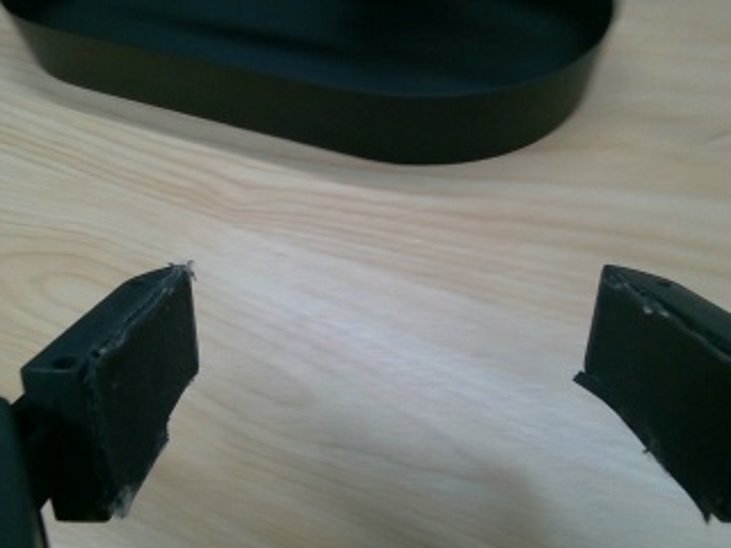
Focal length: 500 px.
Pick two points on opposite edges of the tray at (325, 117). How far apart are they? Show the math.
Physical size ≈ 22.6 cm
Edges: (69, 82), (588, 82)
Size in the image = 588 - 69 = 519 px
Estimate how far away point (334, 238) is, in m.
0.168
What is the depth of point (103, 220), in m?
0.180
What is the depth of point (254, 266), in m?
0.163
